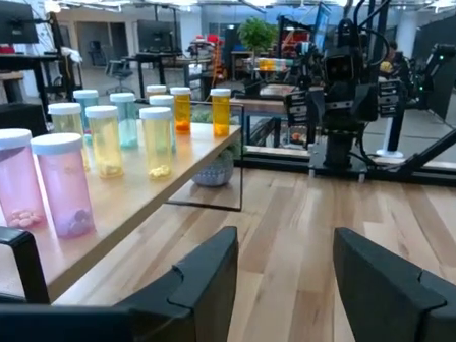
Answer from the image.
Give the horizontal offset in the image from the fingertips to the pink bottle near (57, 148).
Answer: Left 12.6 cm
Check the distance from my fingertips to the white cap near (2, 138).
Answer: 18.3 cm
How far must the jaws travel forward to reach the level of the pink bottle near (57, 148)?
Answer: 8.5 cm
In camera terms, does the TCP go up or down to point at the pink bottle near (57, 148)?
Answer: Up
